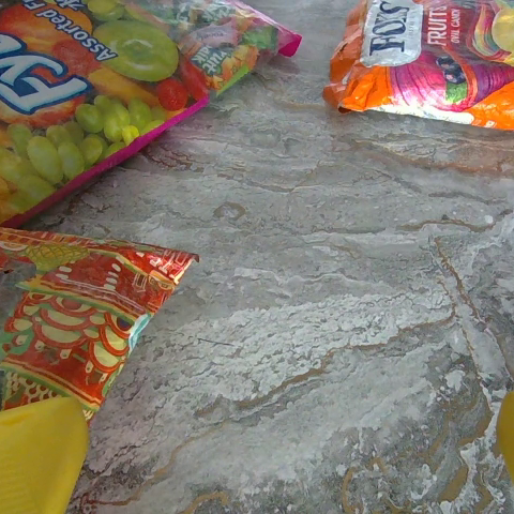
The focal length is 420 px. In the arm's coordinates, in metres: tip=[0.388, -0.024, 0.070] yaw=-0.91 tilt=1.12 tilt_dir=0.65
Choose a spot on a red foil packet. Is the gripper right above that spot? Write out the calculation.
Red foil packet: at (85, 311)
Going straight down, the gripper lands at: (290, 468)
Gap right in the image ≈ -0.060 m
Gap up in the image ≈ 0.032 m
Image right, in the arm's axes = (cos(yaw), sin(yaw)) = (cos(-0.91), sin(-0.91)) = (0.614, -0.790)
Image up, in the arm's axes = (-sin(yaw), cos(yaw)) = (0.790, 0.614)
Move = gap right × image right + gap up × image up = -0.060 × (0.614, -0.790) + 0.032 × (0.790, 0.614) = (-0.012, 0.067) m
Goal = tip + move = (0.388, -0.024) + (-0.012, 0.067) = (0.376, 0.043) m
Length of the move = √((-0.012)² + 0.067²) = 0.068 m
Lined up (within 0.02 m)? 0.068 ≥ 0.02, so no
